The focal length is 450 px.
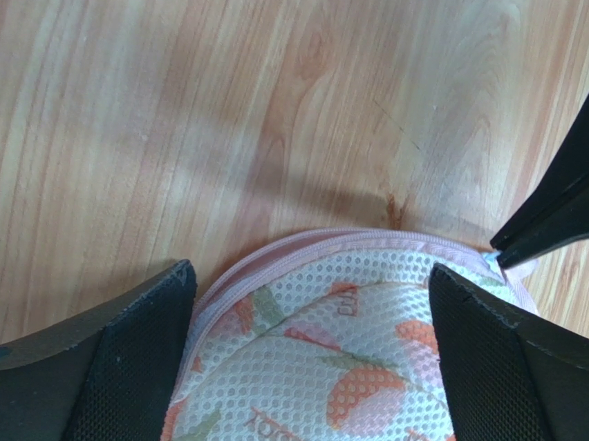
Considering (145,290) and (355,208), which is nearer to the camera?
(145,290)

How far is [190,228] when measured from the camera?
153 millimetres

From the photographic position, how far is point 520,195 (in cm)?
23.0

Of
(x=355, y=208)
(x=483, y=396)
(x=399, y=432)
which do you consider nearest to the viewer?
(x=483, y=396)

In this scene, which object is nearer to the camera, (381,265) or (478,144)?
(381,265)

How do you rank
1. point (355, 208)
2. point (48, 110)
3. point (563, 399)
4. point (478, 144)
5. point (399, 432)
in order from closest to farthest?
point (563, 399)
point (48, 110)
point (399, 432)
point (355, 208)
point (478, 144)

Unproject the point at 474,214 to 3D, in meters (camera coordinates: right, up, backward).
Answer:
(0.088, 0.003, -0.216)

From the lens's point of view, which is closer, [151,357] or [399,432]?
[151,357]

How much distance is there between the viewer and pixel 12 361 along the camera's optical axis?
0.071 meters

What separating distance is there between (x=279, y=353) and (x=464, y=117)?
138 millimetres

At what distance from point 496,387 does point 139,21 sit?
14.0 cm

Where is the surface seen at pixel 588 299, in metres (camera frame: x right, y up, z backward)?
(0.185, -0.050, -0.273)

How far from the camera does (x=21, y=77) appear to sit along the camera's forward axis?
0.127 meters

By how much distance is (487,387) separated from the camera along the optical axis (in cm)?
9.8

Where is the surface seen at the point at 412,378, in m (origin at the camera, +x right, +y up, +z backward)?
(0.042, -0.056, -0.157)

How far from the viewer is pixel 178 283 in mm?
134

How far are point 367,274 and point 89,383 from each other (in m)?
0.098

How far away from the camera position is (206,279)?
0.158m

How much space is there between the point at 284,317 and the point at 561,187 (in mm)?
100

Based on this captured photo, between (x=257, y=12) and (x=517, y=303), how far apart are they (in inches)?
6.18

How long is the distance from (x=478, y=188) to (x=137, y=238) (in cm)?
15.7

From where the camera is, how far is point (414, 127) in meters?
0.193

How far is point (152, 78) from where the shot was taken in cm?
14.2
